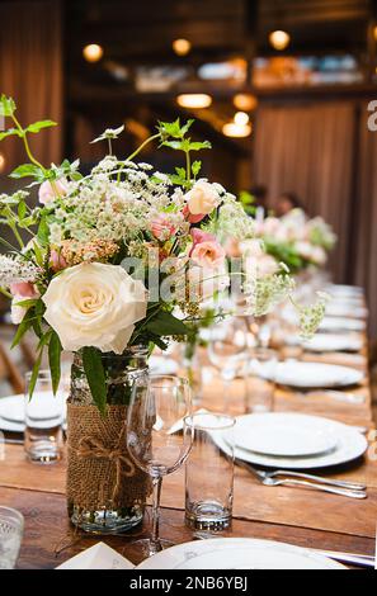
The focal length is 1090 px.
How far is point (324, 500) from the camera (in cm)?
121.9
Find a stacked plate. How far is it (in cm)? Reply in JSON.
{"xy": [238, 556], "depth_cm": 102.0}
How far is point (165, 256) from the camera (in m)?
1.10
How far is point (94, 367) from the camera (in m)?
1.07
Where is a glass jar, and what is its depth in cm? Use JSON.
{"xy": [104, 449], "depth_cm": 111.2}
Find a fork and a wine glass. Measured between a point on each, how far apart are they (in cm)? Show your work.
Fork: at (306, 481), depth ~ 127.6 cm
Wine glass: at (158, 436), depth ~ 107.4 cm
Gap in the image plane ~ 18.6 cm
Depth gap = 127.6 - 107.4 = 20.2 cm
Total distance = sqrt(gap in the image plane**2 + depth gap**2) = sqrt(18.6**2 + 20.2**2) = 27.5 cm
